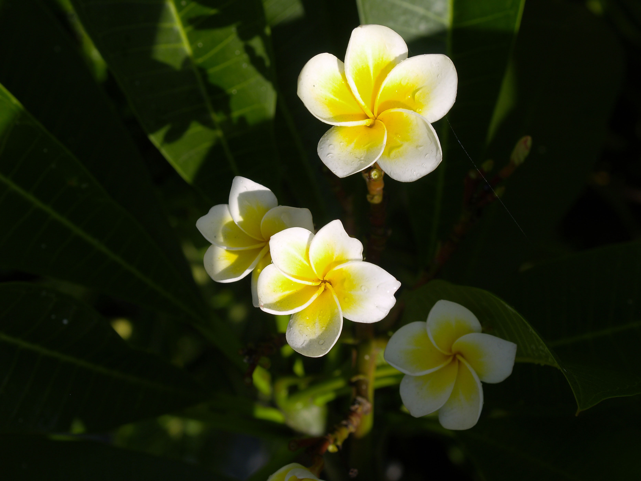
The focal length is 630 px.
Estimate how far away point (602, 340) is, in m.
0.368
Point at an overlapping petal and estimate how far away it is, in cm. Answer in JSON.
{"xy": [372, 61], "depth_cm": 28.2}
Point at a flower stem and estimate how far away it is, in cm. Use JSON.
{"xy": [375, 212], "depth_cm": 29.8}
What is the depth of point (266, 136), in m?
0.400
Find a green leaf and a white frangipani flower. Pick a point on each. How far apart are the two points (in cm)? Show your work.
Green leaf: at (486, 315), depth ≈ 30.5 cm
White frangipani flower: at (379, 104), depth ≈ 28.2 cm
Difference across the image ≈ 11.0 cm
Depth difference = 30.5 - 28.2 = 2.3 cm
Total distance = √(difference across the image² + depth difference²) = √(11.0² + 2.3²) = 11.2 cm
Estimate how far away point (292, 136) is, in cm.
44.5
